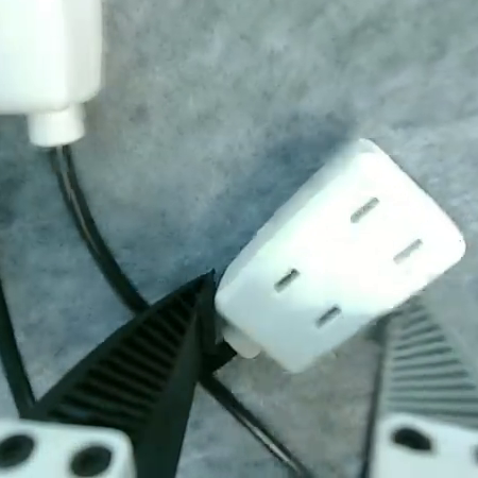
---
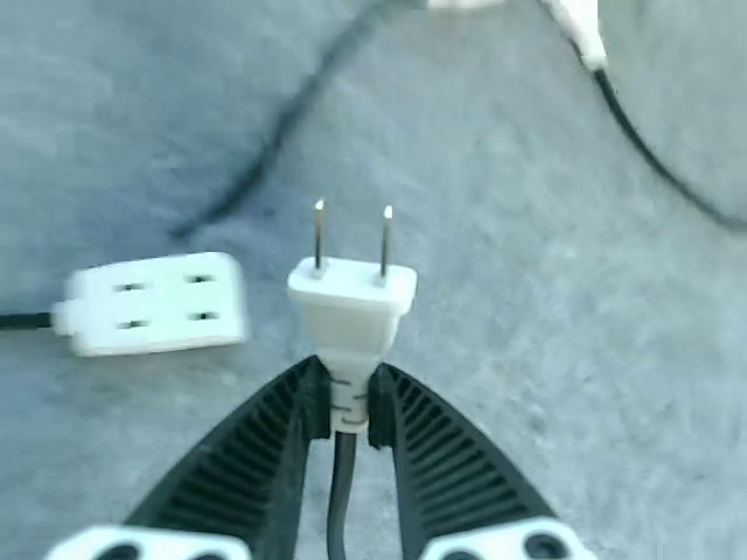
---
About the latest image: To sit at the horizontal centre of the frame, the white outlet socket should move right.
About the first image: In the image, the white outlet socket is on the right.
